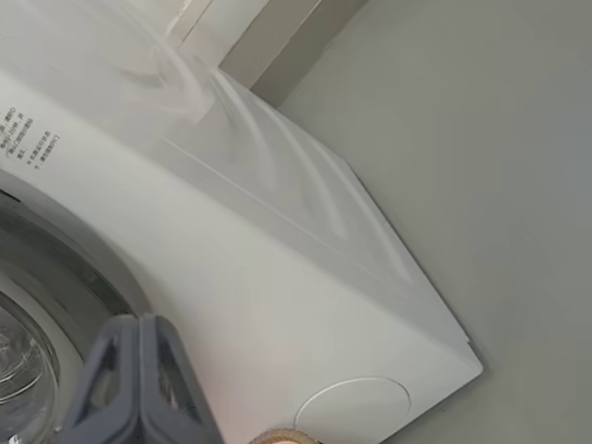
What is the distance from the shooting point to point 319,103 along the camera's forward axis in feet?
3.375

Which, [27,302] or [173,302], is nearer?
[27,302]

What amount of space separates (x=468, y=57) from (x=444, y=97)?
5.8 centimetres

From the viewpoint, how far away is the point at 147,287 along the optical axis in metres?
0.421

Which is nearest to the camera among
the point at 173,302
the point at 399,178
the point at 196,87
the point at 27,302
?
the point at 27,302

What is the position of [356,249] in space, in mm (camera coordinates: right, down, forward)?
(50, 25, 543)

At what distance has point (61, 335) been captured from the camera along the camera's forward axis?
0.390 m

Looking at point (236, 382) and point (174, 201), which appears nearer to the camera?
point (174, 201)

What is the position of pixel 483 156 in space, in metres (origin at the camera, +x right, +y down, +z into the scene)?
(0.198, -0.071, 0.723)

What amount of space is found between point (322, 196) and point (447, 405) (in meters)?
0.223

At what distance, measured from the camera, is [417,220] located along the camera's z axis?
735 mm

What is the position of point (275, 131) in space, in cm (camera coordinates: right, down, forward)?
(-2.3, -10.0, 66.8)

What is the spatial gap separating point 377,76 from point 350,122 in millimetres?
81

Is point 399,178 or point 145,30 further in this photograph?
point 399,178

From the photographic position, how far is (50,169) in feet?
1.150

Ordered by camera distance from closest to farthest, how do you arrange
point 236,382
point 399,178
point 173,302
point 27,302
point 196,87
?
point 27,302 → point 173,302 → point 236,382 → point 196,87 → point 399,178

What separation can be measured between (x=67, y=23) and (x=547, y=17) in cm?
55.9

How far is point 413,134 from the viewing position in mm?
818

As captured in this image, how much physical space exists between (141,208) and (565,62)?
520mm

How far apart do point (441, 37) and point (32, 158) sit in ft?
2.242

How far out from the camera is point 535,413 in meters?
0.528

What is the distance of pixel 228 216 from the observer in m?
0.403

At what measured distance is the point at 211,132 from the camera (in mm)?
503
